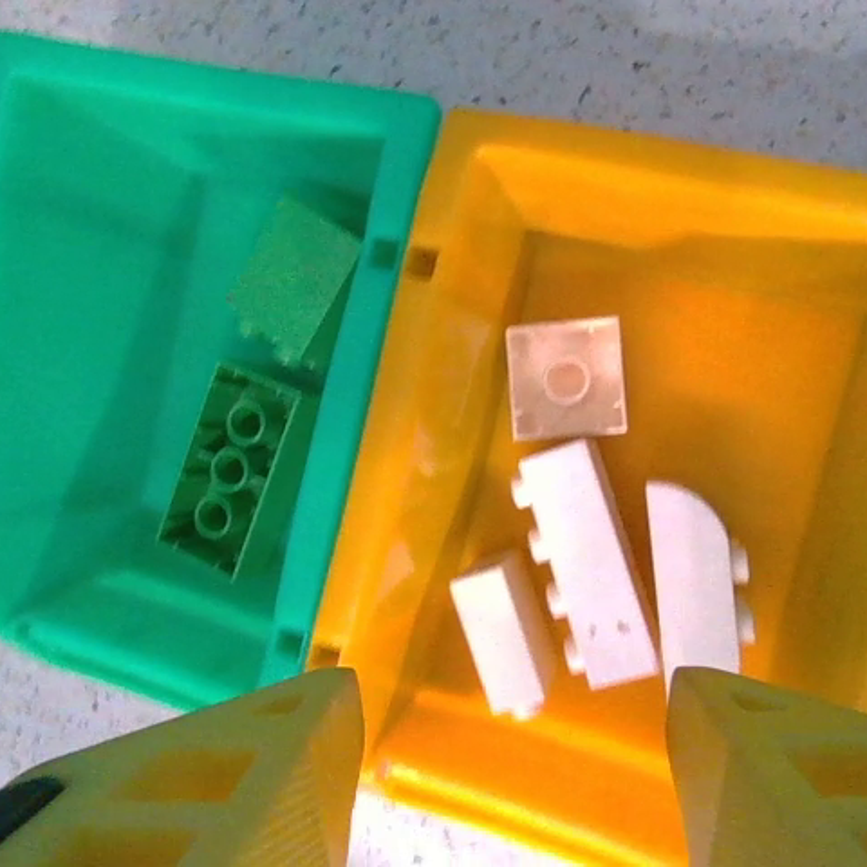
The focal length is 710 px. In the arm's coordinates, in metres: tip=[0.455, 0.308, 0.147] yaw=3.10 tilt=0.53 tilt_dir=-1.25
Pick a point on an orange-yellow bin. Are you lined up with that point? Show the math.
Orange-yellow bin: pixel (828, 320)
Going straight down, the gripper lands at: (586, 584)
Offset right in the image ≈ 0.068 m
Offset up in the image ≈ 0.073 m
Image right, in the arm's axes = (cos(yaw), sin(yaw)) = (cos(3.10), sin(3.10)) = (-0.999, 0.042)
Image up, in the arm's axes = (-sin(yaw), cos(yaw)) = (-0.042, -0.999)
Move = offset right × image right + offset up × image up = 0.068 × (-0.999, 0.042) + 0.073 × (-0.042, -0.999) = (-0.071, -0.070) m
Target = tip + move = (0.455, 0.308) + (-0.071, -0.070) = (0.384, 0.238) m
Length of the move = √((-0.071)² + (-0.070)²) = 0.100 m
Lined up (within 0.02 m)? 0.100 ≥ 0.02, so no
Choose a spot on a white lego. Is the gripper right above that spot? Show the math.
White lego: pixel (578, 537)
Going straight down, the gripper lands at: (586, 584)
Offset right in the image ≈ -0.002 m
Offset up in the image ≈ 0.013 m
Image right, in the arm's axes = (cos(yaw), sin(yaw)) = (cos(3.10), sin(3.10)) = (-0.999, 0.042)
Image up, in the arm's axes = (-sin(yaw), cos(yaw)) = (-0.042, -0.999)
Move = offset right × image right + offset up × image up = -0.002 × (-0.999, 0.042) + 0.013 × (-0.042, -0.999) = (0.001, -0.013) m
Target = tip + move = (0.455, 0.308) + (0.001, -0.013) = (0.456, 0.295) m
Length of the move = √(0.001² + (-0.013)²) = 0.013 m
Lined up (within 0.02 m)? 0.013 < 0.02, so yes
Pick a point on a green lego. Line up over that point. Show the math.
Green lego: pixel (289, 298)
Going straight down, the gripper lands at: (586, 584)
Offset right in the image ≈ -0.084 m
Offset up in the image ≈ 0.082 m
Image right, in the arm's axes = (cos(yaw), sin(yaw)) = (cos(3.10), sin(3.10)) = (-0.999, 0.042)
Image up, in the arm's axes = (-sin(yaw), cos(yaw)) = (-0.042, -0.999)
Move = offset right × image right + offset up × image up = -0.084 × (-0.999, 0.042) + 0.082 × (-0.042, -0.999) = (0.080, -0.085) m
Target = tip + move = (0.455, 0.308) + (0.080, -0.085) = (0.535, 0.223) m
Length of the move = √(0.080² + (-0.085)²) = 0.117 m
Lined up to begin with (within 0.02 m)? 0.117 ≥ 0.02, so no
